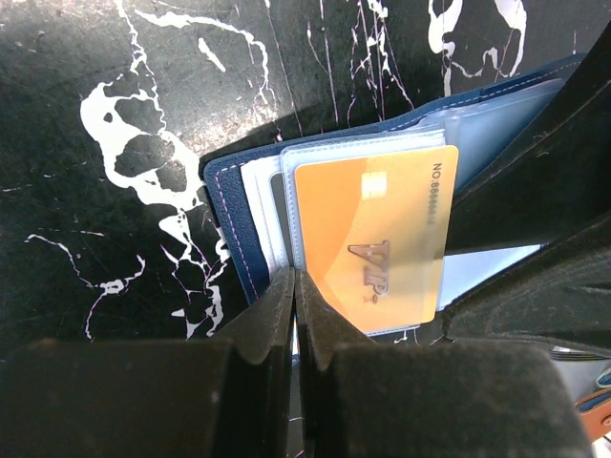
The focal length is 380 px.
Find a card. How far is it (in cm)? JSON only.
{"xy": [374, 212], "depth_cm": 13.5}
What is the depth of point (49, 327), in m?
0.11
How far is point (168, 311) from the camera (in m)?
0.13
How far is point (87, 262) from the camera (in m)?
0.11
